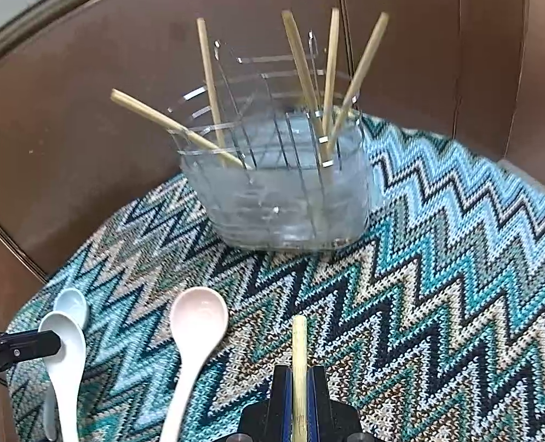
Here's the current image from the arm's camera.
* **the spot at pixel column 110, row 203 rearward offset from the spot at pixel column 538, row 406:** 11.4 in
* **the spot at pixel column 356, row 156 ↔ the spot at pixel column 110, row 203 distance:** 13.8 in
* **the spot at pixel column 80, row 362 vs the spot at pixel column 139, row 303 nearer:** The spot at pixel column 80, row 362
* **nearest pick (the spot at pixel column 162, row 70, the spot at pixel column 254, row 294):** The spot at pixel column 254, row 294
